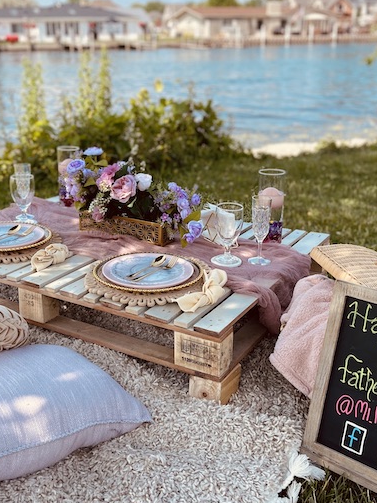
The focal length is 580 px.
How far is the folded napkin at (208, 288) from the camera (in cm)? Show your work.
Edge pixels: (224, 271), (185, 312)
Real size ≈ 22.8 cm
Size in pixels = √((224 − 185)² + (312 − 271)²) = 57 px
Distance from the camera = focal length × real size / size in pixels = 580 × 22.8 / 57 = 232.0 cm
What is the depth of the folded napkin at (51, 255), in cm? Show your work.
Edge pixels: (30, 263), (68, 248)
Real size ≈ 19.0 cm
Size in pixels = √((68 − 30)² + (263 − 248)²) = 41 px
Distance from the camera = focal length × real size / size in pixels = 580 × 19.0 / 41 = 268.8 cm
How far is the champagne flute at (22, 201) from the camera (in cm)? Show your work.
Edge pixels: (21, 173), (23, 222)
Real size ≈ 26.6 cm
Size in pixels = √((23 − 21)² + (222 − 173)²) = 49 px
Distance from the camera = focal length × real size / size in pixels = 580 × 26.6 / 49 = 314.9 cm
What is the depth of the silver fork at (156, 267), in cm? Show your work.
Edge pixels: (129, 276), (177, 257)
Real size ≈ 22.9 cm
Size in pixels = √((177 − 129)² + (276 − 257)²) = 52 px
Distance from the camera = focal length × real size / size in pixels = 580 × 22.9 / 52 = 255.4 cm
